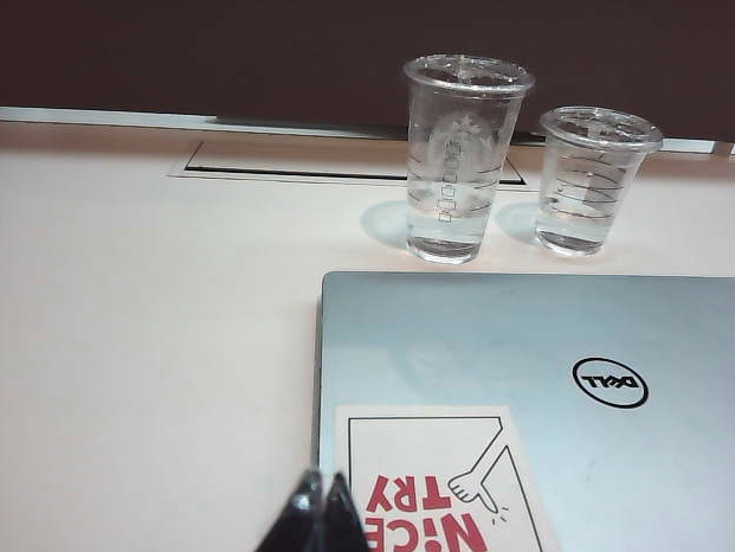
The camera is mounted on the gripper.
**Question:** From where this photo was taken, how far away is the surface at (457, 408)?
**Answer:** 10.9 in

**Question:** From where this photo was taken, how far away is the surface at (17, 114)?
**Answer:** 26.4 in

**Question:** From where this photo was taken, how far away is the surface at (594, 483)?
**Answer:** 9.5 in

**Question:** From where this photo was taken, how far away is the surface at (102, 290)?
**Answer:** 15.0 in

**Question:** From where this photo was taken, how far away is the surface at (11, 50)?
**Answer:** 24.4 in

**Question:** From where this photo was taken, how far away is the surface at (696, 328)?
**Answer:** 13.7 in

